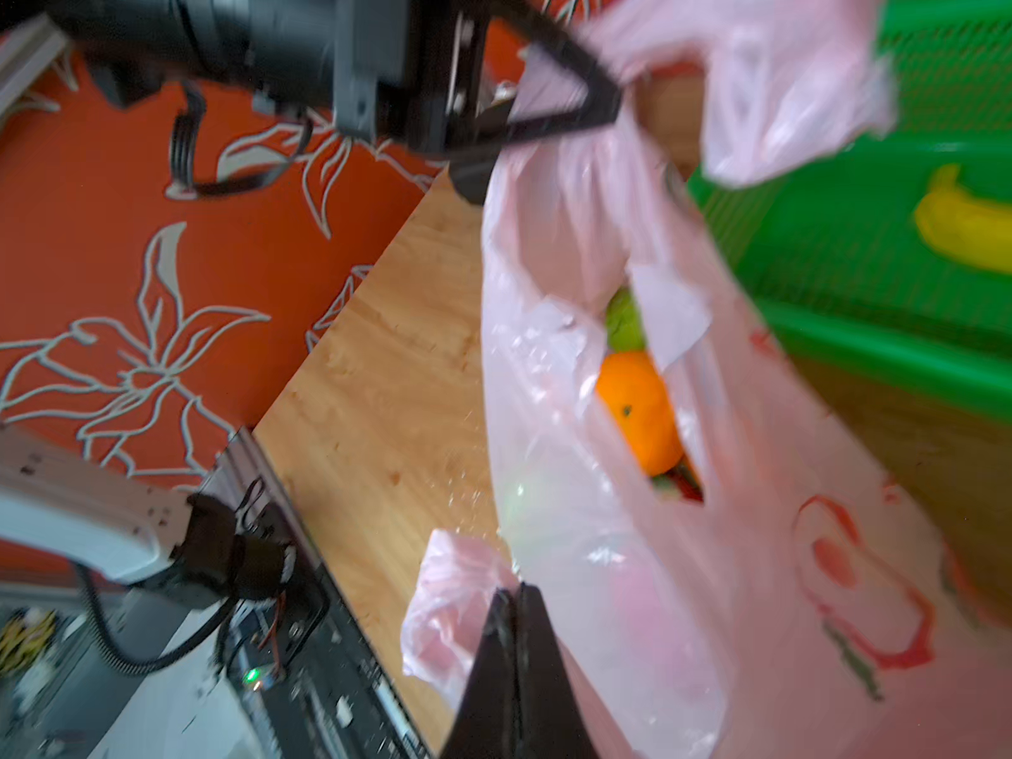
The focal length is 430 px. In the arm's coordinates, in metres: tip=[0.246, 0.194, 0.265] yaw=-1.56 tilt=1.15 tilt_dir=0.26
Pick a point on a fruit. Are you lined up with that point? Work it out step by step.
Fruit: pixel (993, 235)
Where the gripper would land if it went straight down: (708, 674)
Gap right in the image ≈ 0.240 m
Gap up in the image ≈ 0.223 m
Image right, in the arm's axes = (cos(yaw), sin(yaw)) = (cos(-1.56), sin(-1.56)) = (0.011, -1.000)
Image up, in the arm's axes = (-sin(yaw), cos(yaw)) = (1.000, 0.011)
Move = gap right × image right + gap up × image up = 0.240 × (0.011, -1.000) + 0.223 × (1.000, 0.011) = (0.226, -0.238) m
Goal = tip + move = (0.246, 0.194) + (0.226, -0.238) = (0.472, -0.044) m
Distance to move = √(0.226² + (-0.238)²) = 0.328 m
Lined up (within 0.02 m)? 0.328 ≥ 0.02, so no
